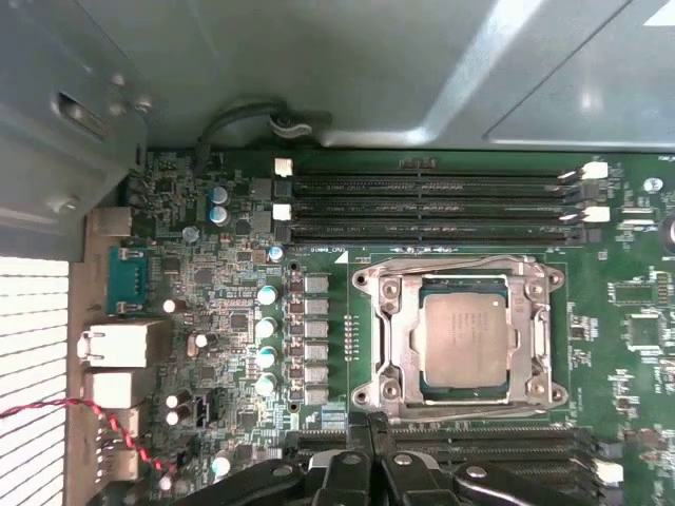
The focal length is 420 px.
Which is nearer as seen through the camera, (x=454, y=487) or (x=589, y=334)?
(x=454, y=487)

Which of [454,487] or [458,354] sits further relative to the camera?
[458,354]

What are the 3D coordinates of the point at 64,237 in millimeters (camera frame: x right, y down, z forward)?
(-103, -8, 157)

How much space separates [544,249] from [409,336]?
8.0 cm

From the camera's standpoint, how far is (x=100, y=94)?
0.130 metres

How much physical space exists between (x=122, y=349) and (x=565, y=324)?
0.201 meters

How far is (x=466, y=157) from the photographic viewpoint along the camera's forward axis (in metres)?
0.204

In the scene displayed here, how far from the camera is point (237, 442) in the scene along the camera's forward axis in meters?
0.195

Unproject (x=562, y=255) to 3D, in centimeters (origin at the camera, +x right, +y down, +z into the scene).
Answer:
(11.1, -0.2, 20.4)

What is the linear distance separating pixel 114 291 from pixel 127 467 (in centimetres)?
7.7

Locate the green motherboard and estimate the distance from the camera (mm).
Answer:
(212,317), 197 mm

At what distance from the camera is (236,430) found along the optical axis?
0.195m

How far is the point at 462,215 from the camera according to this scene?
201mm

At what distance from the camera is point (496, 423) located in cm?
19.7

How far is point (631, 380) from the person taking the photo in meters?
0.201

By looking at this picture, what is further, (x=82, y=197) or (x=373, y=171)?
(x=373, y=171)

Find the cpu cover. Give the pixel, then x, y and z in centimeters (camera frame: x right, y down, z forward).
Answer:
(543, 317), at (9.7, 2.8, 19.5)

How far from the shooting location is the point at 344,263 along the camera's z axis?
0.658 ft

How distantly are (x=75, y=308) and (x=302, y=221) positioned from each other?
10.1 centimetres
